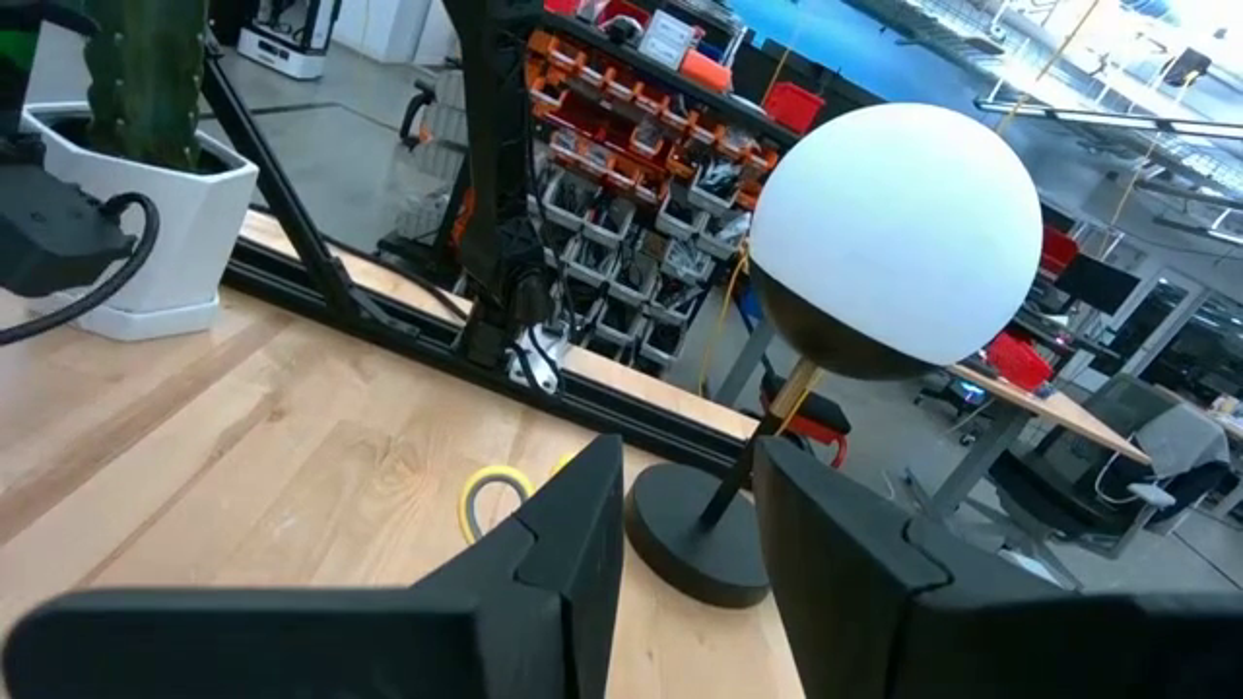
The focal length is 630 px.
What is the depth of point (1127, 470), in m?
2.596
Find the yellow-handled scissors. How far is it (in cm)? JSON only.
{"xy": [494, 474], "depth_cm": 52.9}
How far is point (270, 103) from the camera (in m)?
3.881
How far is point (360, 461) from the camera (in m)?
0.476
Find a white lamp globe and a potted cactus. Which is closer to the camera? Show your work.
White lamp globe: at (896, 226), depth ≈ 39.7 cm
Potted cactus: at (127, 144), depth ≈ 44.0 cm
Depths: 39.7 < 44.0
Answer: white lamp globe
